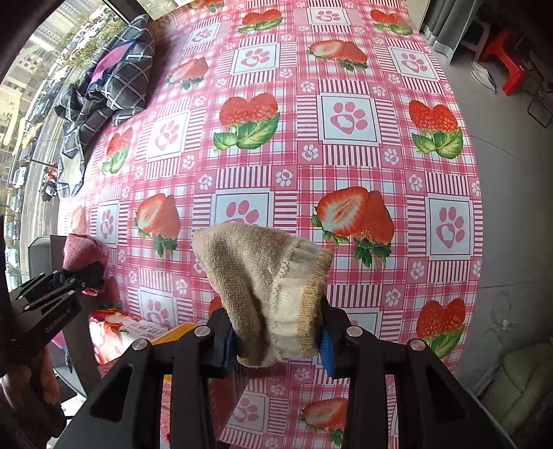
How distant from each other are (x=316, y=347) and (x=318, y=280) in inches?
1.25

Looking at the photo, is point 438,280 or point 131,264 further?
point 131,264

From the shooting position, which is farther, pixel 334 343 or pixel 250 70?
pixel 250 70

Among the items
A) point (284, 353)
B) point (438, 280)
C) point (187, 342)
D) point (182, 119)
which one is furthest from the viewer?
point (182, 119)

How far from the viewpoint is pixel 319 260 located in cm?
9.1

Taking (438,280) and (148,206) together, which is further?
(148,206)

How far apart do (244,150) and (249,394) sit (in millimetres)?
295

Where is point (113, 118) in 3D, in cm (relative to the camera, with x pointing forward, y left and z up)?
(25.5, 29.5, 21.3)

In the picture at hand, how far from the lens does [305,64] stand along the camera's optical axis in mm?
203

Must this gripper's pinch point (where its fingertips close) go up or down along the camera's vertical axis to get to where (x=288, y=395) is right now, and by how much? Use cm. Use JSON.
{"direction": "down", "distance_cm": 16.0}

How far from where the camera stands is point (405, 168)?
18.8 cm

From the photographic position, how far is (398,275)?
7.57 inches

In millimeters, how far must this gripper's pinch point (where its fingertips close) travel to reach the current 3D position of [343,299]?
102

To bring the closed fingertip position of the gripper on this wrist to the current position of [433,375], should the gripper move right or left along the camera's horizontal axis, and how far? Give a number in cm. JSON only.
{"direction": "right", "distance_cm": 5.3}

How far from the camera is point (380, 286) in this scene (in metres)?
0.196

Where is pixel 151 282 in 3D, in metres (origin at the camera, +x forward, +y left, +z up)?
(0.236, 0.161, -0.059)

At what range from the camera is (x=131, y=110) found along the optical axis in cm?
25.0

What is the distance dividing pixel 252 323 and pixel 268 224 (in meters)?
0.137

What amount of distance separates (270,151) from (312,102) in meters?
0.078

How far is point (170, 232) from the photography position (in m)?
0.231

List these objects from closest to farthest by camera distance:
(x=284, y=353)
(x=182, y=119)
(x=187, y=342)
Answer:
(x=187, y=342) < (x=284, y=353) < (x=182, y=119)

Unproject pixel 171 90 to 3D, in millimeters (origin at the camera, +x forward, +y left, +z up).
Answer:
(233, 156, 216)

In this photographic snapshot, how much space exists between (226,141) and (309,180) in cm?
10.4

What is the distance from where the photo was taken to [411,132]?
0.186m

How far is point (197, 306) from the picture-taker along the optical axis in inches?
8.90

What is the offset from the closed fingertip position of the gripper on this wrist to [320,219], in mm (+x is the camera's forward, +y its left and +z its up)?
(76, -41, 53)
